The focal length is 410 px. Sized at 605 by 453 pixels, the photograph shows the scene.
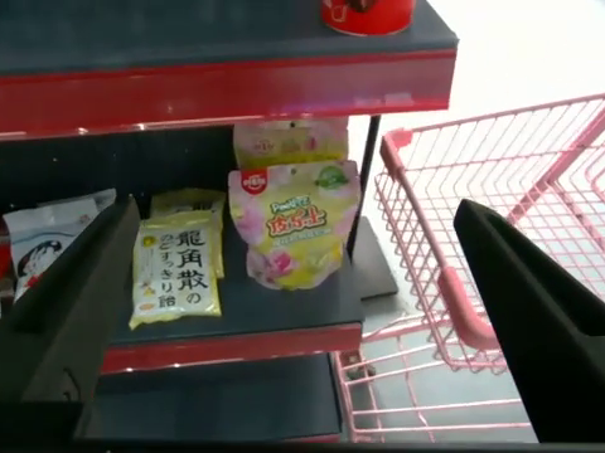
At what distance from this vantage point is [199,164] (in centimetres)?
74.1

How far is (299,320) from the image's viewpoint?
25.53 inches

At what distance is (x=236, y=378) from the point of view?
0.960 metres

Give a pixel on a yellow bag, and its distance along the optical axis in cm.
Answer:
[177, 272], 63.9 cm

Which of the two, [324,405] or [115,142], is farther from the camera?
[324,405]

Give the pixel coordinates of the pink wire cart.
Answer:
(444, 252)

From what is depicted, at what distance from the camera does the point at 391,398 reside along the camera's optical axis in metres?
1.038

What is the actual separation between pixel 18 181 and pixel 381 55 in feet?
2.245

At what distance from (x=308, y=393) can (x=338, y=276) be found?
399 mm

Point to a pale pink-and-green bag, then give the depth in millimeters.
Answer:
(295,227), 580 millimeters

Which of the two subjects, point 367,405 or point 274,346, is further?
point 367,405

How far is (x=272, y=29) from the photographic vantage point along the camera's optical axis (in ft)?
0.966

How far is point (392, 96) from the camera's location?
1.003ft

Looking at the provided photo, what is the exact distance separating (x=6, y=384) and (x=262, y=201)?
496 mm

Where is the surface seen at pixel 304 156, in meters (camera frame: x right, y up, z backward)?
(0.002, 0.103, -0.610)

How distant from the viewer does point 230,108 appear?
281mm

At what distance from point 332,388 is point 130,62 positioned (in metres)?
0.887

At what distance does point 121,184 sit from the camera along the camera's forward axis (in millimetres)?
735

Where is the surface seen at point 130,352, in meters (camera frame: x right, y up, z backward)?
(-0.256, -0.189, -0.589)

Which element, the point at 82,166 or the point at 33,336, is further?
the point at 82,166
